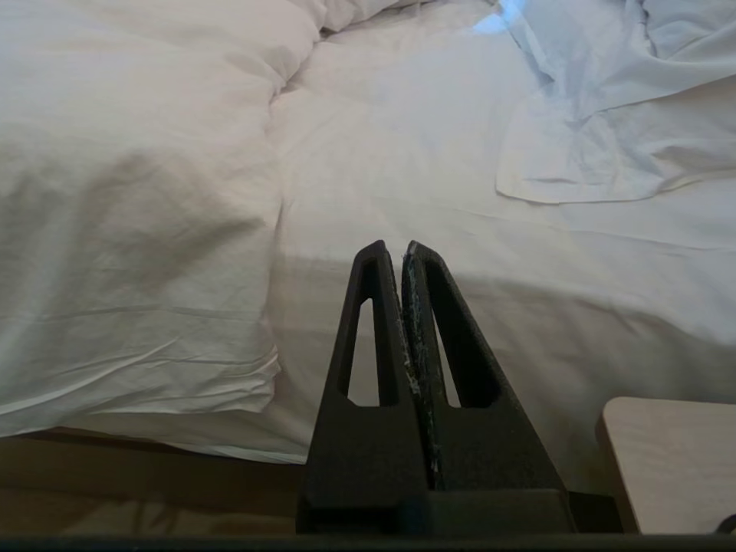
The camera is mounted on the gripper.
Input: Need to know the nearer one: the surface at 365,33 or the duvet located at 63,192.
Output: the duvet located at 63,192
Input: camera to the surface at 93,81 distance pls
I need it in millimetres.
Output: ~358 millimetres
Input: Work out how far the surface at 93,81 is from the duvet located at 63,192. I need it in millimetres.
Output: ~92 millimetres
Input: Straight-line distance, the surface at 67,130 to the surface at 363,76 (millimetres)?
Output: ~437 millimetres
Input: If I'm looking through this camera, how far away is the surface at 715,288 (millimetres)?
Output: ~353 millimetres
